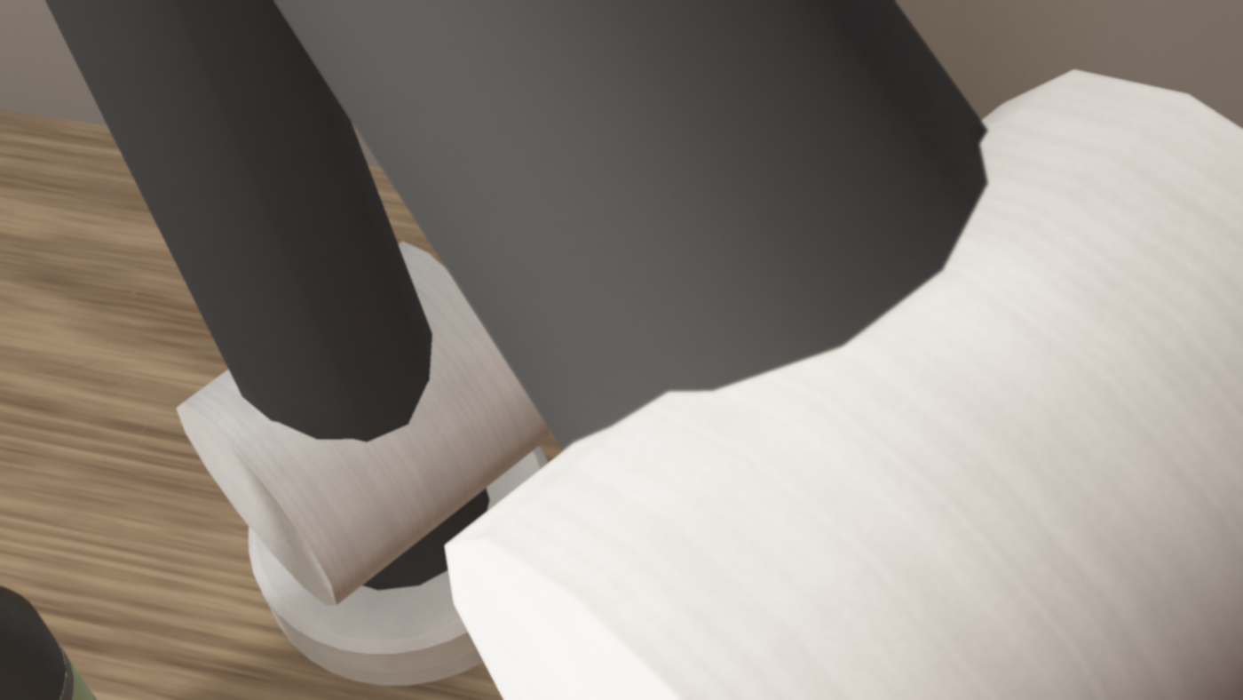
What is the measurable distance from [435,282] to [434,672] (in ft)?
0.55

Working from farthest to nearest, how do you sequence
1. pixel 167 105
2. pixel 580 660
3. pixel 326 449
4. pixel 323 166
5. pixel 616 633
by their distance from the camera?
1. pixel 326 449
2. pixel 323 166
3. pixel 167 105
4. pixel 580 660
5. pixel 616 633

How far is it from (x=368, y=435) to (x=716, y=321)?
22.84 inches

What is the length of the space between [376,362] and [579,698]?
547 mm

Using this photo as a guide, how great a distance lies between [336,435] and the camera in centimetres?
86.7

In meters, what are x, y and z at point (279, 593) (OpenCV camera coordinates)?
(-0.140, 0.100, 0.958)

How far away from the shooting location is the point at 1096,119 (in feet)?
1.03

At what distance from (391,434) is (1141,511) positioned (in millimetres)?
613

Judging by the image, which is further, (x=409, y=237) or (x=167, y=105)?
(x=409, y=237)

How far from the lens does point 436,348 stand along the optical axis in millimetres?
885

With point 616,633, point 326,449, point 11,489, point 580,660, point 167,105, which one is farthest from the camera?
point 11,489

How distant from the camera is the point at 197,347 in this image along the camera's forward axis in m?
1.08

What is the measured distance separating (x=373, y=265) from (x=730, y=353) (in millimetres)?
535

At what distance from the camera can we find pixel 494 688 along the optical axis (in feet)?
3.15

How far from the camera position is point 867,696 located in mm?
269

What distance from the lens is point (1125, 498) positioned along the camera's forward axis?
0.28m

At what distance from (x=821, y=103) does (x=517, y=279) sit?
1.87 inches

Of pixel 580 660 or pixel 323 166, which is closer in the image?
pixel 580 660

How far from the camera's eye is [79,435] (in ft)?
3.49

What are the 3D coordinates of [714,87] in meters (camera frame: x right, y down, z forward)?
(0.012, -0.034, 0.305)

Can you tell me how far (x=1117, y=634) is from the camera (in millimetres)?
277

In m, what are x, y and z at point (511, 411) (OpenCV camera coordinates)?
(-0.042, 0.024, 0.900)
